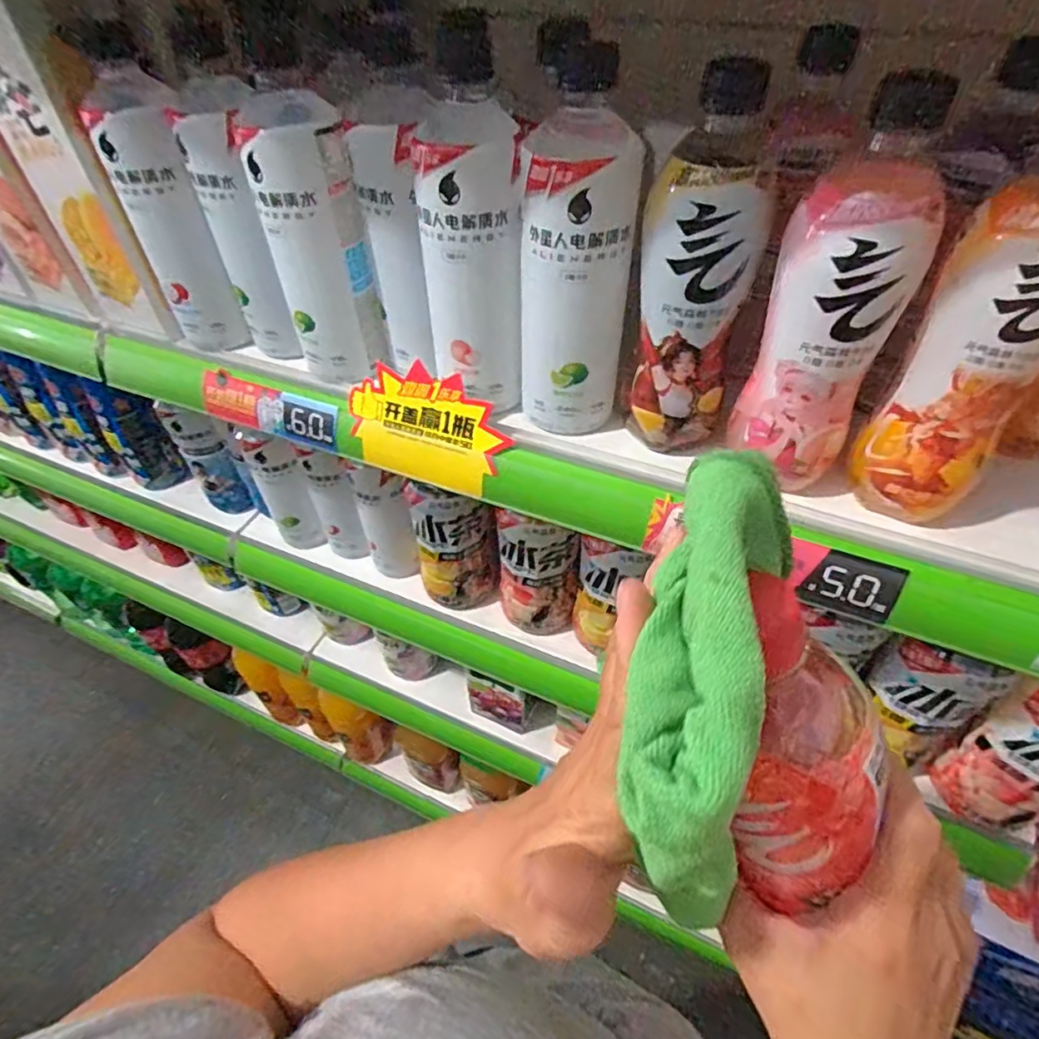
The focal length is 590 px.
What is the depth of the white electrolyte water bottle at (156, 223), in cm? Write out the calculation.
Edge pixels: (113, 67), (208, 351)
Physical size ≈ 23.0 cm
Apparent size = √((208 - 113)² + (351 - 67)²) = 299 px
Depth = focal length · physical size / apparent size = 590 · 23.0 / 299 = 45.4 cm
